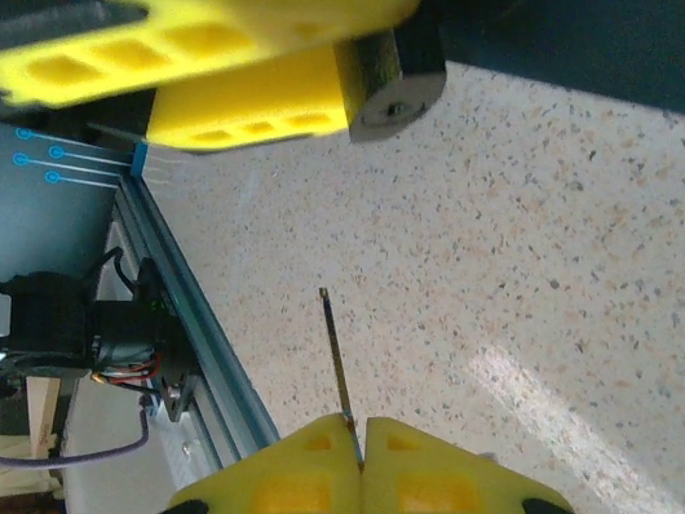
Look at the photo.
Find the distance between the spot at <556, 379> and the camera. I'd estimate 18.2 cm.
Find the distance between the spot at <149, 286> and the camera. I'd estimate 55.8 cm.
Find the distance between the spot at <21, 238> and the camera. I'd estimate 72.8 cm.
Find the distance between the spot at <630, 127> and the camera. I'd estimate 16.8 cm.
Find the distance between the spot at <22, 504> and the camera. I'd estimate 287.1 cm.
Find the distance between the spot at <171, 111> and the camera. I'd estimate 10.9 cm.
